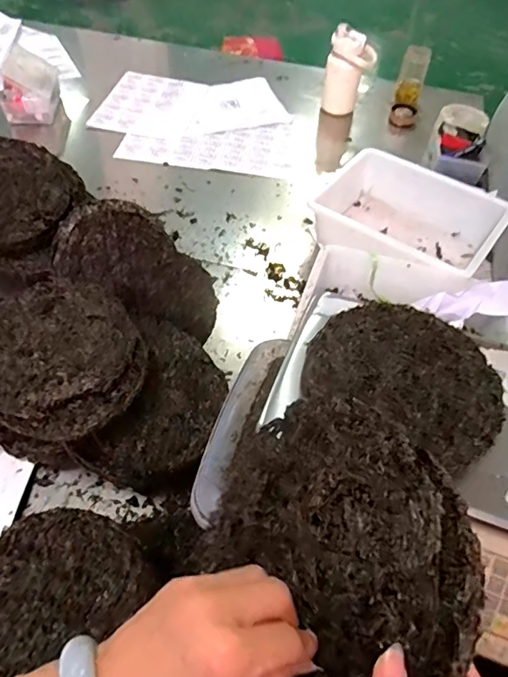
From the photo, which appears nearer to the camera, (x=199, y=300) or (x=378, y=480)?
(x=378, y=480)

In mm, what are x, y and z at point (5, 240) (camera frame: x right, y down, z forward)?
(-421, -165, 845)

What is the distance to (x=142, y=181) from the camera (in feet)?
4.093

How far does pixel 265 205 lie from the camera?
47.71 inches

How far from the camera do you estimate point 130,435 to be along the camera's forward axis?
0.664 m

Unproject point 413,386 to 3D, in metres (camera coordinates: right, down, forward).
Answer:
(0.166, 0.050, 0.520)

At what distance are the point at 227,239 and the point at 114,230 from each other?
0.340 m

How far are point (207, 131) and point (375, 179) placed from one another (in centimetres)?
51.1

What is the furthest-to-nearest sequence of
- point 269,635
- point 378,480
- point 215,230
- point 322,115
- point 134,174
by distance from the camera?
1. point 322,115
2. point 134,174
3. point 215,230
4. point 378,480
5. point 269,635

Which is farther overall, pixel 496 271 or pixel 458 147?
pixel 458 147

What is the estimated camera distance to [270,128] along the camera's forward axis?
1.431 metres

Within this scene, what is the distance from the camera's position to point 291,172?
4.328 ft

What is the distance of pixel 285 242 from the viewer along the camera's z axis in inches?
44.78

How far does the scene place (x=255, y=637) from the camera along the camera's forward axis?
0.787 feet

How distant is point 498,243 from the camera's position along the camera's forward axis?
103.5 cm

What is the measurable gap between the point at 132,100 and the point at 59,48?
45.7 cm

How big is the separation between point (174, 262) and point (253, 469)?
0.531m

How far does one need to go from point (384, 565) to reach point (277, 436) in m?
0.132

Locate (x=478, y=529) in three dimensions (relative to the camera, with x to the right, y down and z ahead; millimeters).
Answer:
(221, 188, 492)

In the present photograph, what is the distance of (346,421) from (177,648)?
0.169m

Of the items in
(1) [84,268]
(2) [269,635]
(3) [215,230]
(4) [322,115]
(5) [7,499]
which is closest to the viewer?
(2) [269,635]

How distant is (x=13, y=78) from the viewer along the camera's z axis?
1.335 m

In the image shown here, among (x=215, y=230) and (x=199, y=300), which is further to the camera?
(x=215, y=230)
